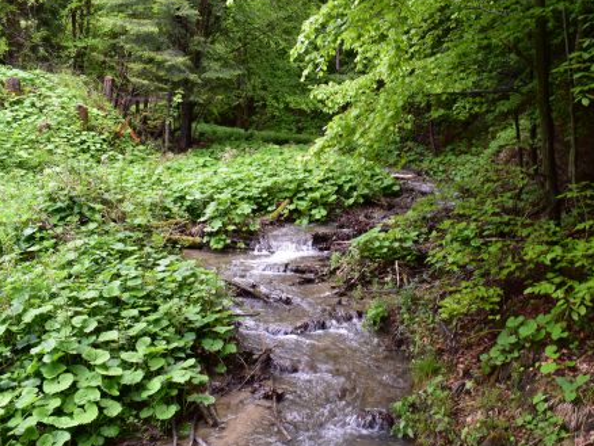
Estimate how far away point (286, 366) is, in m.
5.543
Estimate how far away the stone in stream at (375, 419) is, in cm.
475.4
